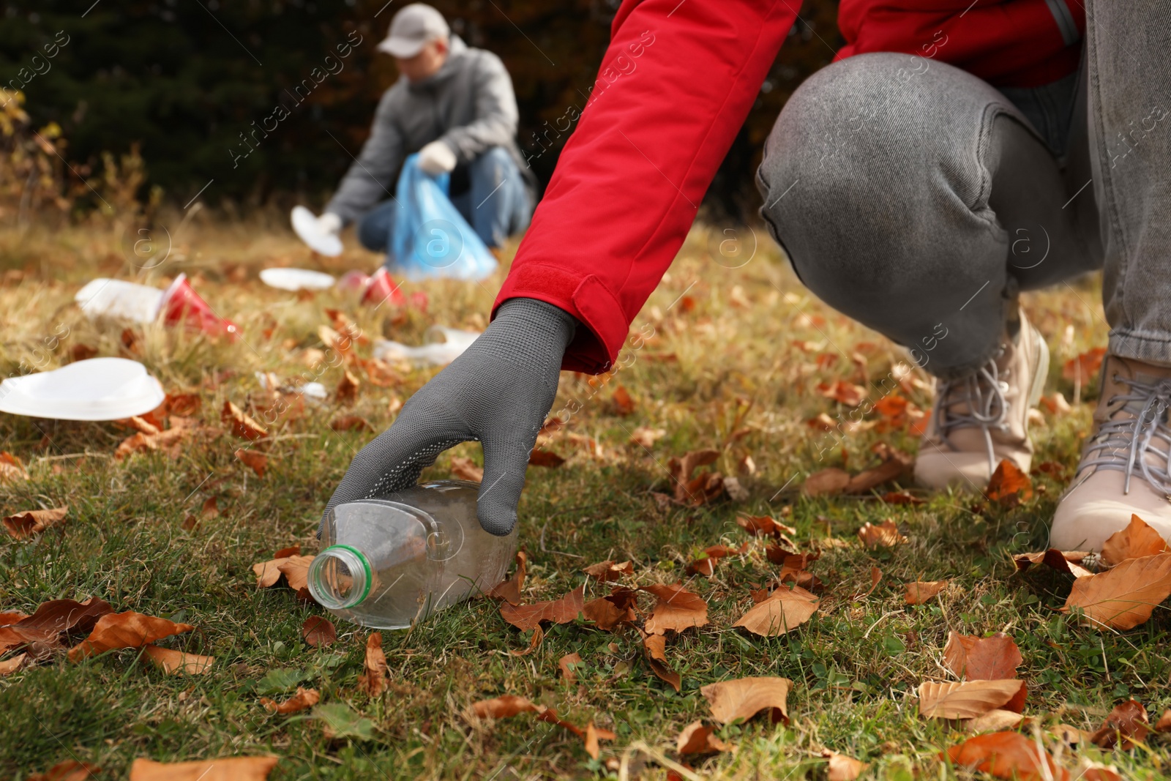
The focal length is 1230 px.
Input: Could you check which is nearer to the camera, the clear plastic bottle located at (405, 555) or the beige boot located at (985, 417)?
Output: the clear plastic bottle
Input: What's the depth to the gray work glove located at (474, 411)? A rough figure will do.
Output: 92 cm
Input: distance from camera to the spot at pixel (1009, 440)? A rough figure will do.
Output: 124 cm
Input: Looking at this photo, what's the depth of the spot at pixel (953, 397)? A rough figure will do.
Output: 125 cm
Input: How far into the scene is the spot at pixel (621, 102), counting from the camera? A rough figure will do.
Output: 99 cm
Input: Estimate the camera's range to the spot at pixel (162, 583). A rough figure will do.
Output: 98 cm
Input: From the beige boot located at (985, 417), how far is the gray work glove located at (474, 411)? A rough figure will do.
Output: 56 cm
